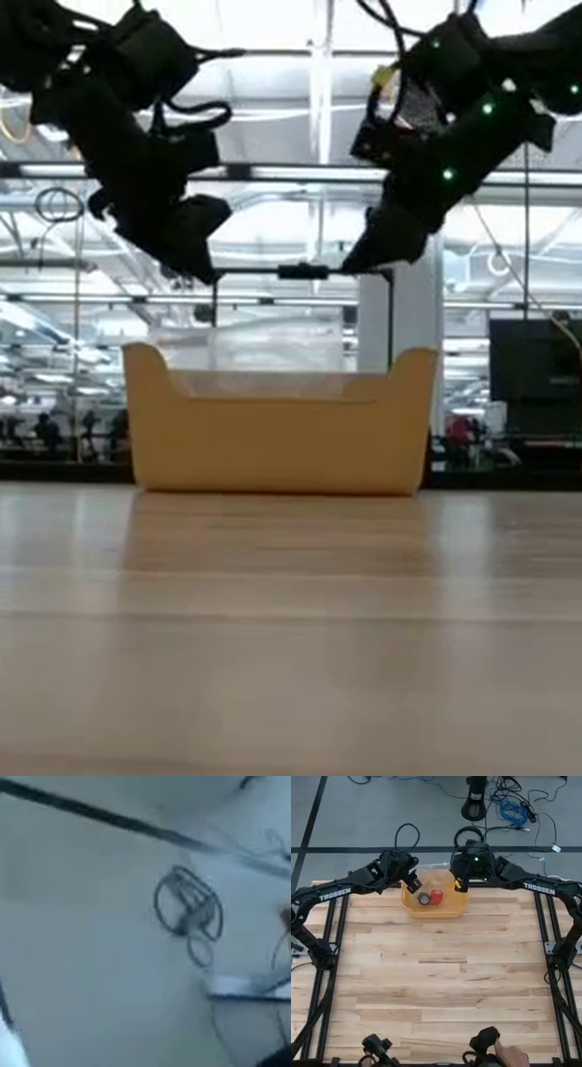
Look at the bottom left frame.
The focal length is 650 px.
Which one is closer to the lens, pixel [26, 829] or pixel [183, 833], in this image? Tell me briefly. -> Pixel [26, 829], by the look of it.
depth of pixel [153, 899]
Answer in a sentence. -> It's about 2.39 meters away.
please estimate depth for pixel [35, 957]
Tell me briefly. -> Somewhere near 1.79 meters.
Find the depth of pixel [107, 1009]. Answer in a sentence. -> I'd say 1.92 meters.
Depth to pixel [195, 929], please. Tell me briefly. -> 2.50 meters or so.
